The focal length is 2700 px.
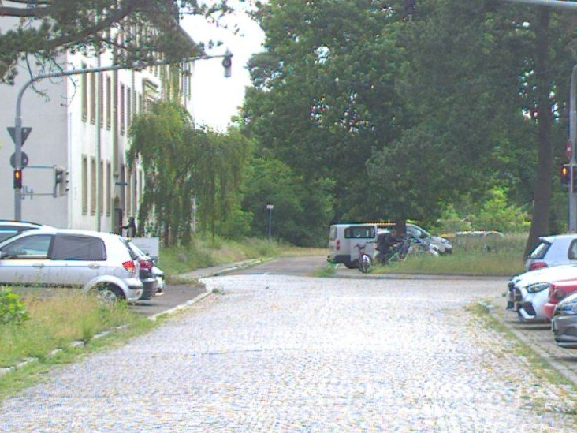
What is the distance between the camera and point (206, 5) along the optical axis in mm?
64834

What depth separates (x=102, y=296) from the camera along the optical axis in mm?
44213

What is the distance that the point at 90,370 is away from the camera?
98.4 feet

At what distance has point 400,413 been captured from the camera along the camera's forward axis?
74.5ft

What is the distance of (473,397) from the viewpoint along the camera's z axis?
25.0 meters

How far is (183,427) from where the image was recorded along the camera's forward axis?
20895mm

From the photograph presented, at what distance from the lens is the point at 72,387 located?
87.8ft

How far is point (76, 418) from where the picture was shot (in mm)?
22120
